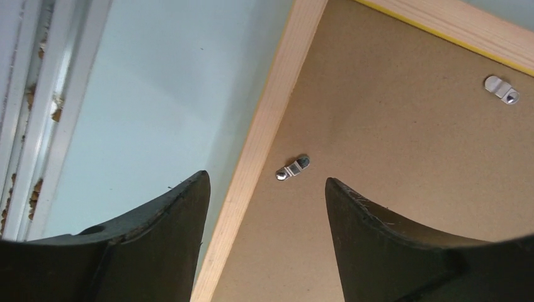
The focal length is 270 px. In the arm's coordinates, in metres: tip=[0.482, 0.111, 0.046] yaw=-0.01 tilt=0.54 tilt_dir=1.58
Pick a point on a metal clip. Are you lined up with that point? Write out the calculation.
Metal clip: at (293, 168)
Where the gripper would land: (266, 166)
Gap right in the picture ≈ 0.017 m
Gap up in the picture ≈ -0.002 m
Picture right, in the arm's axes = (cos(yaw), sin(yaw)) = (cos(-0.01), sin(-0.01)) = (1.000, -0.010)
Picture up, in the arm's axes = (-sin(yaw), cos(yaw)) = (0.010, 1.000)
Move = gap right × picture right + gap up × picture up = 0.017 × (1.000, -0.010) + (-0.002) × (0.010, 1.000) = (0.017, -0.002) m
Target = tip + move = (0.482, 0.111) + (0.017, -0.002) = (0.499, 0.109) m
Distance to move = √(0.017² + (-0.002)²) = 0.017 m
Lined up (within 0.02 m)? 0.017 < 0.02, so yes
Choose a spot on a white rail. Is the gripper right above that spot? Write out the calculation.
White rail: at (38, 107)
Where the gripper would land: (266, 166)
Gap right in the picture ≈ -0.153 m
Gap up in the picture ≈ 0.036 m
Picture right, in the arm's axes = (cos(yaw), sin(yaw)) = (cos(-0.01), sin(-0.01)) = (1.000, -0.010)
Picture up, in the arm's axes = (-sin(yaw), cos(yaw)) = (0.010, 1.000)
Move = gap right × picture right + gap up × picture up = -0.153 × (1.000, -0.010) + 0.036 × (0.010, 1.000) = (-0.153, 0.038) m
Target = tip + move = (0.482, 0.111) + (-0.153, 0.038) = (0.329, 0.149) m
Distance to move = √((-0.153)² + 0.038²) = 0.158 m
Lined up (within 0.02 m)? 0.158 ≥ 0.02, so no
